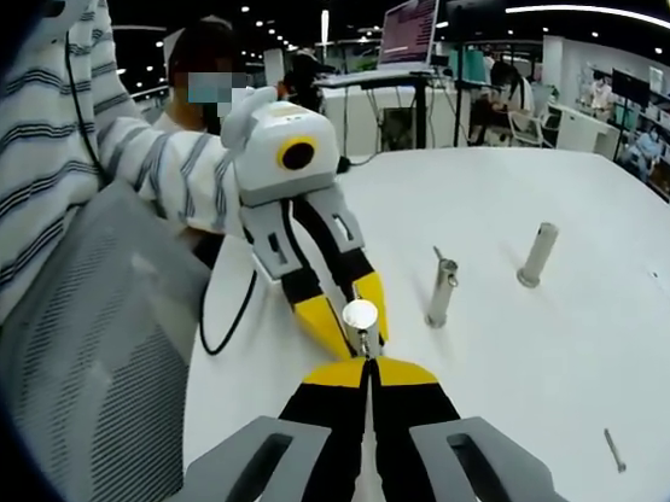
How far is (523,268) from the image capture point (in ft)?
0.677

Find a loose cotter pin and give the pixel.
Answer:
[615,448]

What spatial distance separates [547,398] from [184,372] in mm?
315

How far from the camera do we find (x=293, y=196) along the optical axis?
7.65 inches

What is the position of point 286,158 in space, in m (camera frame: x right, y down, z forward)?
(-0.032, -0.058, 0.155)

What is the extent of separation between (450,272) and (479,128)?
90.89 inches

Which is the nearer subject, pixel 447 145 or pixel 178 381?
pixel 178 381

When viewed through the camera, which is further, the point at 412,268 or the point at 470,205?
the point at 470,205

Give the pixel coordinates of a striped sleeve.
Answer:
(146,156)

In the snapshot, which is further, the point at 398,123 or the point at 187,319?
the point at 398,123

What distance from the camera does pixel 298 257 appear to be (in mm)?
173

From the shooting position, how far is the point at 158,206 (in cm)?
24.3

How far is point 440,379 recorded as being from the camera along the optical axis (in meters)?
0.155

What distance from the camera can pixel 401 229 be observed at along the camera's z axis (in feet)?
0.967

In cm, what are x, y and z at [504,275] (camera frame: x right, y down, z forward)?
(16.8, 2.6, 21.6)

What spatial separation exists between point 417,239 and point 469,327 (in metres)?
0.124

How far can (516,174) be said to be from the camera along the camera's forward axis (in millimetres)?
386

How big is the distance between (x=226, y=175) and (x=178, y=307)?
0.472 ft

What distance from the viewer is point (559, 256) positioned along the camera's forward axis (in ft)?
0.710
